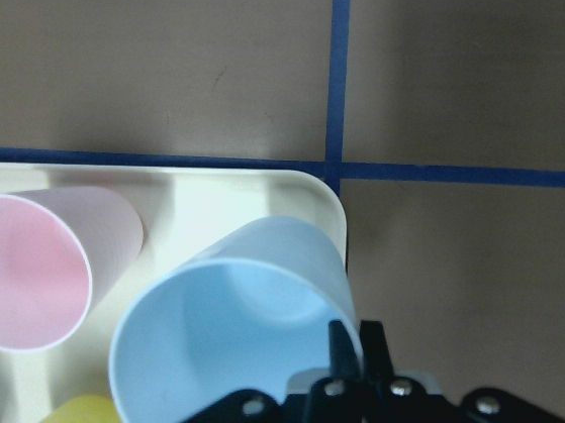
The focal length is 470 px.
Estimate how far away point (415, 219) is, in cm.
28.6
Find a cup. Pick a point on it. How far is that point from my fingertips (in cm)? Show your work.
Where the fingertips would meet: at (362, 350), depth: about 16.0 cm
Cup: at (51, 250), depth: about 27.7 cm
Ahead = object depth - fingertip depth = 27.7 - 16.0 = 11.7 cm
Right of the fingertips: about -17.5 cm
Down from the fingertips: about -1.7 cm
Distance = sqrt(ahead^2 + right^2 + down^2) = sqrt(11.7^2 + (-17.5)^2 + (-1.7)^2) = 21.1 cm
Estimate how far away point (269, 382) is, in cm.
18.0
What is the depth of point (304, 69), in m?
0.27
